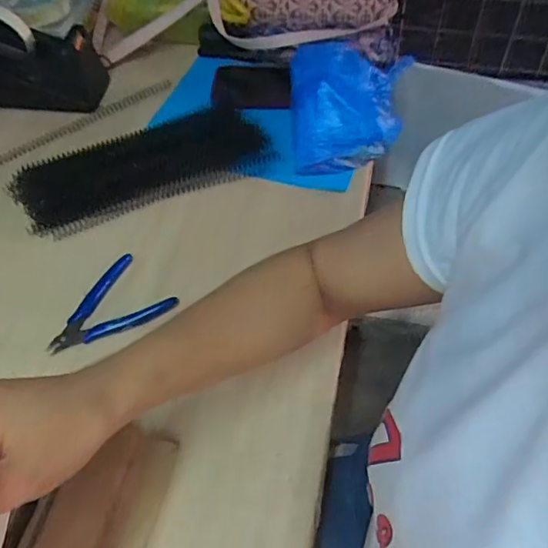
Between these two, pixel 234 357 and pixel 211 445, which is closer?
pixel 234 357

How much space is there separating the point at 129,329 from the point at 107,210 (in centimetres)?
17.2

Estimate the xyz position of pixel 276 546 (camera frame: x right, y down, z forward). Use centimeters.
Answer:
(0.2, 21.4, 43.3)

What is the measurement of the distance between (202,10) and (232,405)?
62.6 cm

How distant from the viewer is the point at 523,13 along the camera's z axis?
0.86 metres

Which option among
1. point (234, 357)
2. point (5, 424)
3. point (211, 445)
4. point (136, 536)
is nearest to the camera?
point (5, 424)

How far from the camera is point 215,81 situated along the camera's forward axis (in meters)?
0.83

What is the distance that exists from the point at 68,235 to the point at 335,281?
36.1 centimetres

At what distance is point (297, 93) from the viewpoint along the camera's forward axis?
2.231 ft

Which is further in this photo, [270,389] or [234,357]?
[270,389]

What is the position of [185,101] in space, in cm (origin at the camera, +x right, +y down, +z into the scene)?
(-13.5, -26.5, 84.7)

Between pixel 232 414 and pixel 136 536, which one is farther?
pixel 232 414

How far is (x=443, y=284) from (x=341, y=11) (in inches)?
24.93

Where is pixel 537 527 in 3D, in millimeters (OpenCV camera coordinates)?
(103, 99, 216)

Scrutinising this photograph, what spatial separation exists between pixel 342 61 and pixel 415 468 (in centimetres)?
56.8

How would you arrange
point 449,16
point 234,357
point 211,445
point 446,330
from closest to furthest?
point 446,330 → point 234,357 → point 211,445 → point 449,16

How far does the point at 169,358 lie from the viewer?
1.102 feet

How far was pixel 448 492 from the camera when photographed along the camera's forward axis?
25.0 cm

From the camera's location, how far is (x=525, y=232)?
24.1 centimetres

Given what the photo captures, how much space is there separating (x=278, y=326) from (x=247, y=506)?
0.16 m

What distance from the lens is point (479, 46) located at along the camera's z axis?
915 mm

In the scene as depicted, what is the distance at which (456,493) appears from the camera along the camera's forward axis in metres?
0.25

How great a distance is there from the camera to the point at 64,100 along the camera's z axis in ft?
2.58
